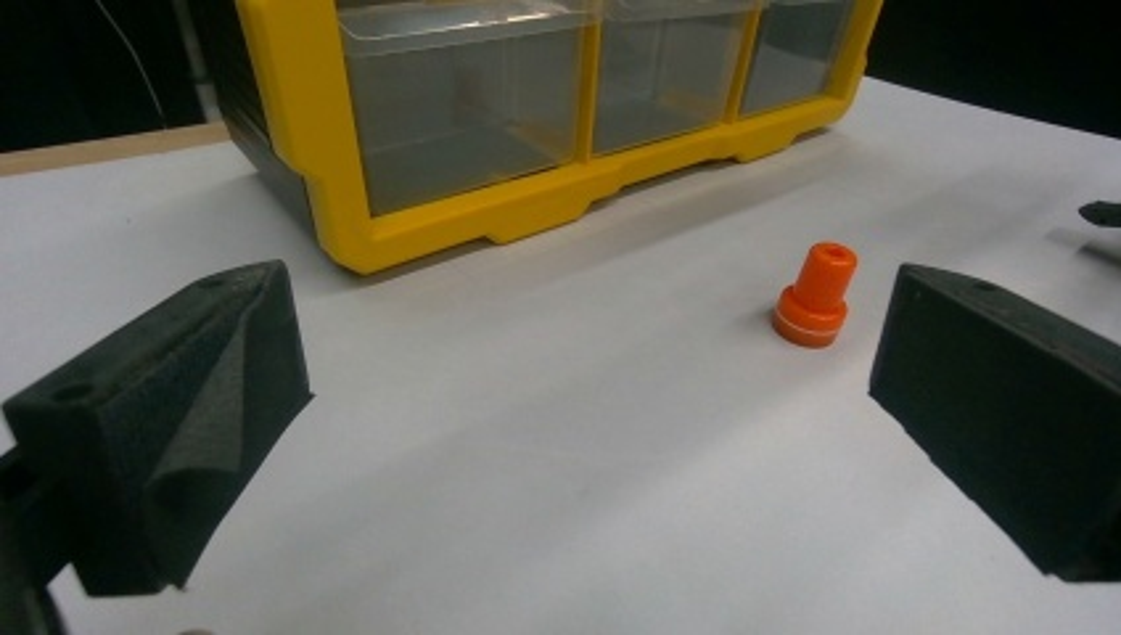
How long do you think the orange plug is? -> Around 4.1 cm long.
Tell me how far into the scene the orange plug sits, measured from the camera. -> The orange plug sits about 21.8 cm away.
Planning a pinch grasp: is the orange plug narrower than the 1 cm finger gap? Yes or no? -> no
